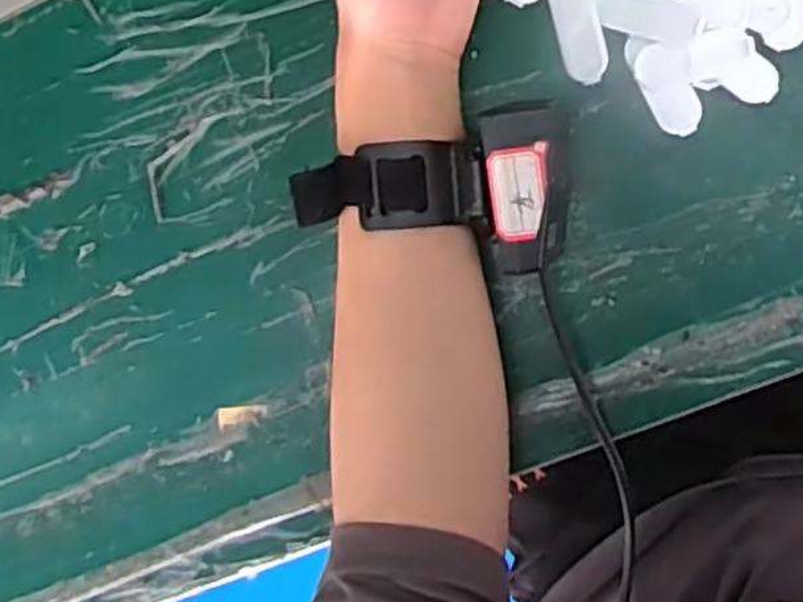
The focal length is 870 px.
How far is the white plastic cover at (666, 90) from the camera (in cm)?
38.1
